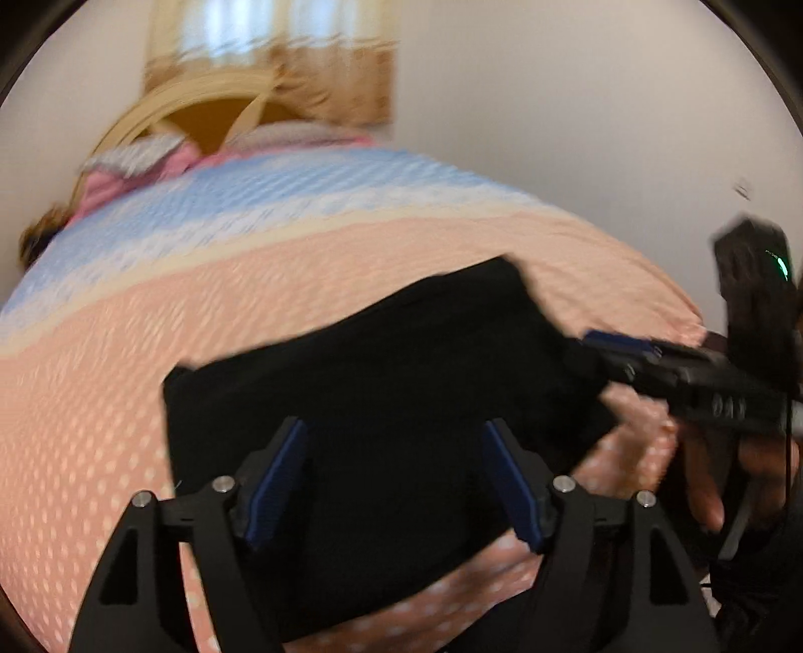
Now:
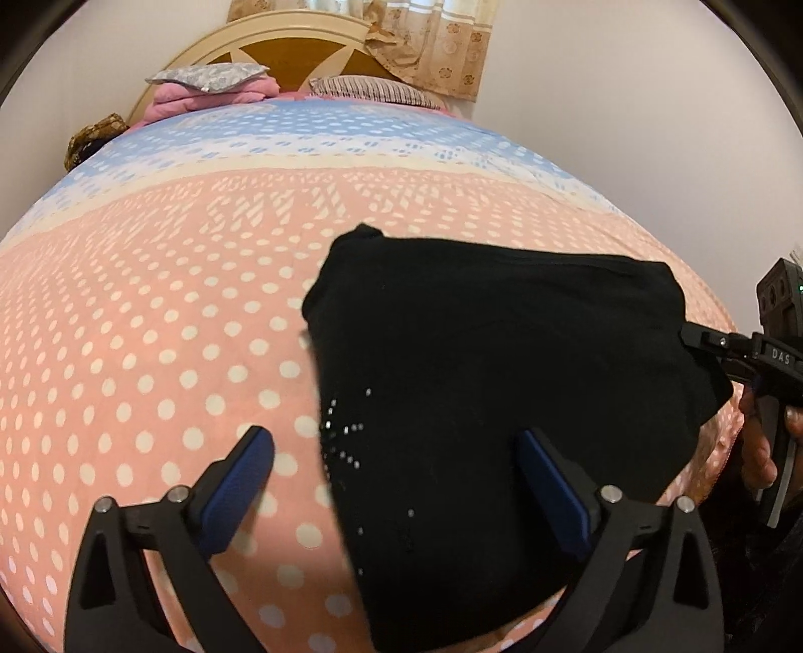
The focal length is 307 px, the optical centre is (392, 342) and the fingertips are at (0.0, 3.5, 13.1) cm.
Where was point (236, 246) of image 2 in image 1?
[144, 368]
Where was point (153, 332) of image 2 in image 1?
[100, 449]
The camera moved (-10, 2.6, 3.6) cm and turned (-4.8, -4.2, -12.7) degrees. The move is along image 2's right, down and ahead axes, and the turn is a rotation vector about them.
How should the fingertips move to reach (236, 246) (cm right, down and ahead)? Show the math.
Same point in image 1: (144, 368)
Lens distortion: too large to triangulate
Estimated depth ≈ 19.8 cm
Right of the camera ≈ -11.6 cm
Down from the camera ≈ -7.0 cm
Offset = (right, down, depth) − fingertips = (-11.6, -7.0, 19.8) − (0.0, 3.5, 13.1) = (-11.6, -10.5, 6.7) cm
Between the fingers? no
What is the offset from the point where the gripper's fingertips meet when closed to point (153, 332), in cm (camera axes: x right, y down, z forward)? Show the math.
Same point in image 1: (100, 449)
Lens distortion: too large to triangulate
Estimated depth ≈ 13.6 cm
Right of the camera ≈ -13.7 cm
Down from the camera ≈ -0.6 cm
Offset = (right, down, depth) − fingertips = (-13.7, -0.6, 13.6) − (0.0, 3.5, 13.1) = (-13.7, -4.1, 0.5) cm
Between the fingers? no
